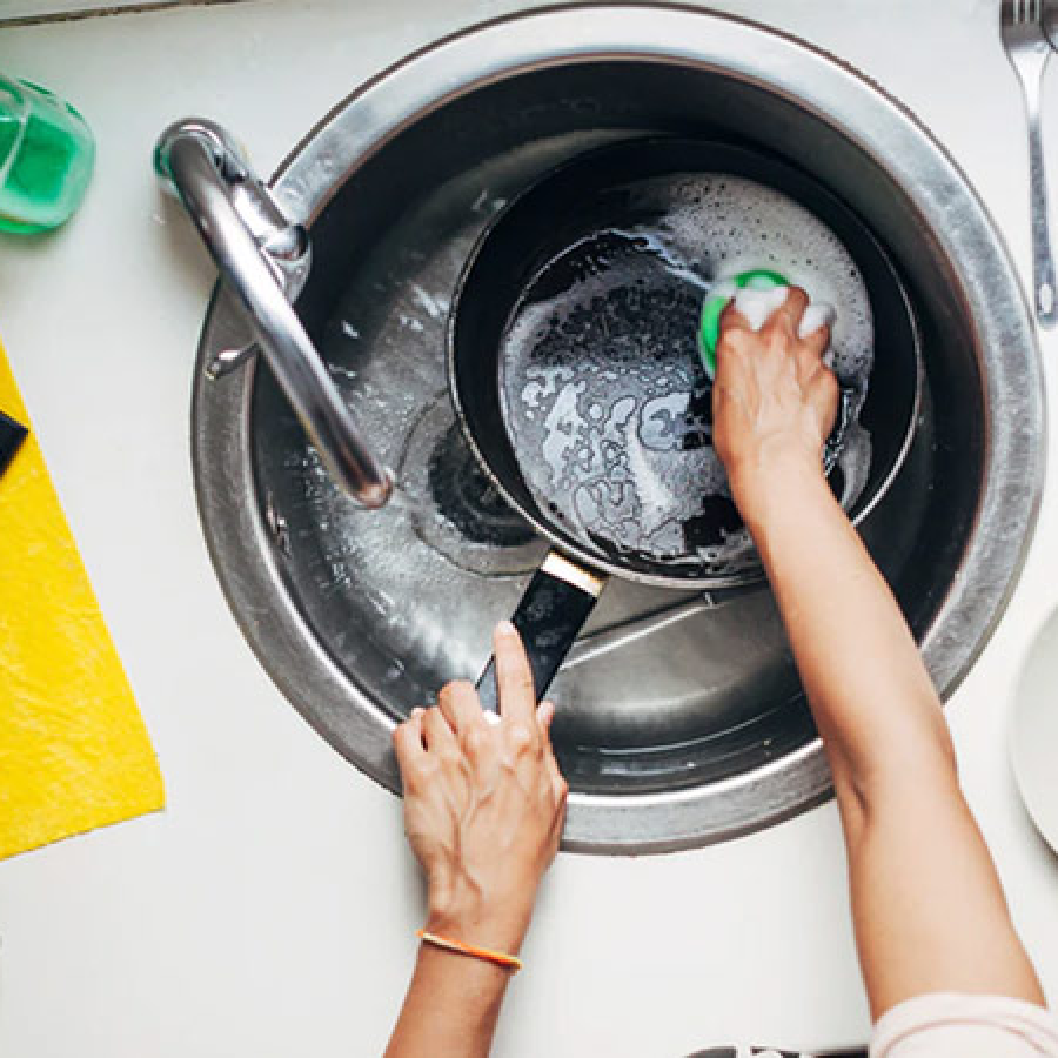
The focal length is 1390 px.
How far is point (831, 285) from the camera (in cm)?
81.8
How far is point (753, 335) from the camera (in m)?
0.789
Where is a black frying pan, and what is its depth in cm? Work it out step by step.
Position in the image: (638, 346)
Edge pixels: (539, 694), (694, 139)
Apparent size = √((694 - 539)² + (694 - 139)²) = 576 px
True size ≈ 35.0 cm
Distance from the camera = focal length · true size / apparent size = 1390 · 35.0 / 576 = 84.5 cm
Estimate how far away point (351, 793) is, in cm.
72.8
